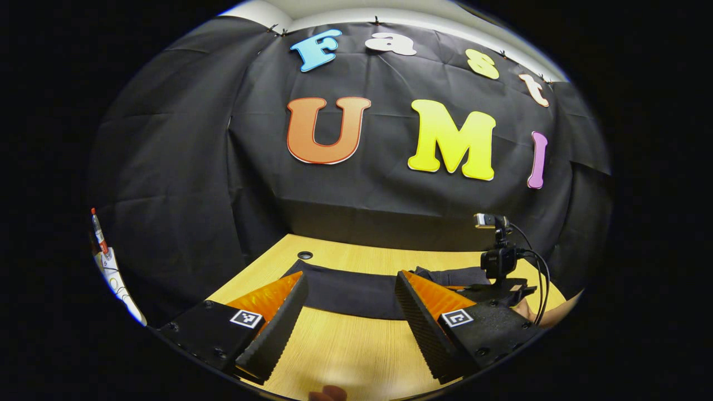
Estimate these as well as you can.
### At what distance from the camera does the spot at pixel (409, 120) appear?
54.3 cm.

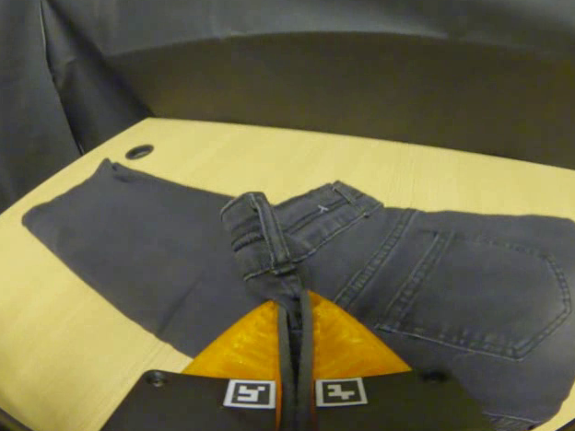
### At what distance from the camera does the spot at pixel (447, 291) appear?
20.4 cm.

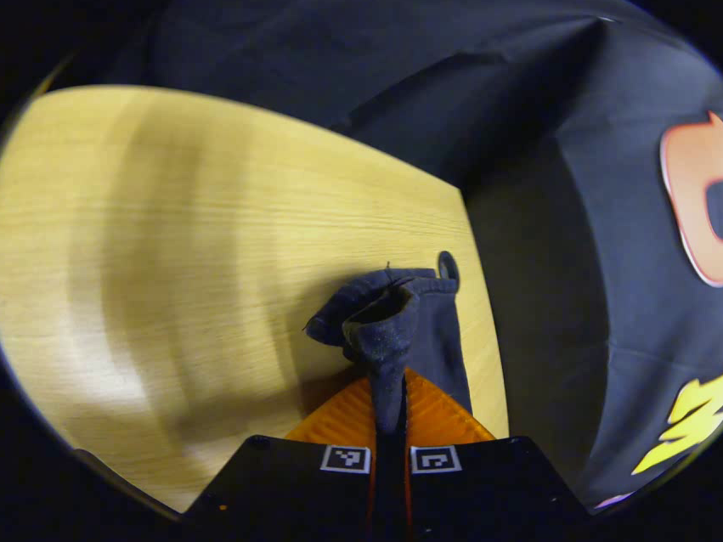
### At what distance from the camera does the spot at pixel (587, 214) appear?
26.5 cm.

